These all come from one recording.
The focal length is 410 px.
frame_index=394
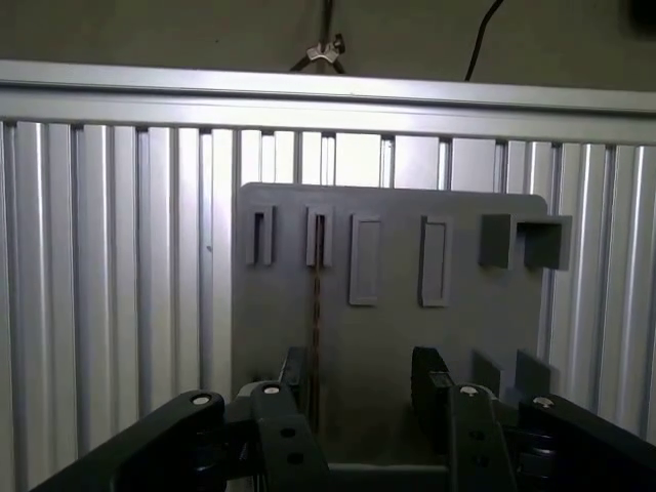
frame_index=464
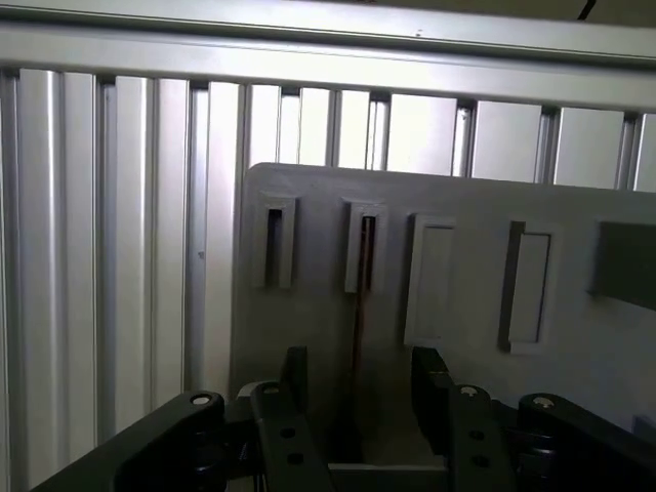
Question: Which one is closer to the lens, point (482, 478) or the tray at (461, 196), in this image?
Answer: Point (482, 478).

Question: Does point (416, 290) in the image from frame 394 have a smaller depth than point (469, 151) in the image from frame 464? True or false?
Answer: False.

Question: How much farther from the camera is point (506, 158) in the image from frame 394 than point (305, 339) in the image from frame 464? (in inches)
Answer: 3.8 in.

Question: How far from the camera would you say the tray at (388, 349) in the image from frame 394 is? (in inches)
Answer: 10.6 in.

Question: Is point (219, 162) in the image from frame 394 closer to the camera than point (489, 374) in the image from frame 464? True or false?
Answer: False.

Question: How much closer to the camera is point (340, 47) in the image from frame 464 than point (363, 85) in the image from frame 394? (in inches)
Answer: 3.3 in.

